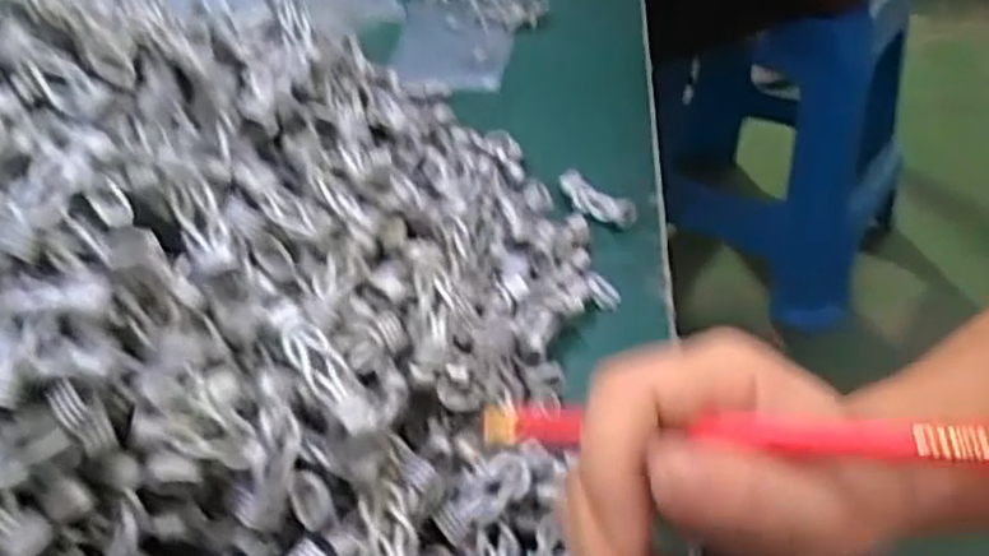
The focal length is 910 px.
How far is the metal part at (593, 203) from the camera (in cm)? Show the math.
Endpoints: (558, 178), (636, 221)
Real size ≈ 4.7 cm
Size in the image = √((636 − 558)² + (221 − 178)²) = 89 px
Distance = focal length × real size ÷ size in the image = 910 × 4.7 ÷ 89 = 48.1 cm
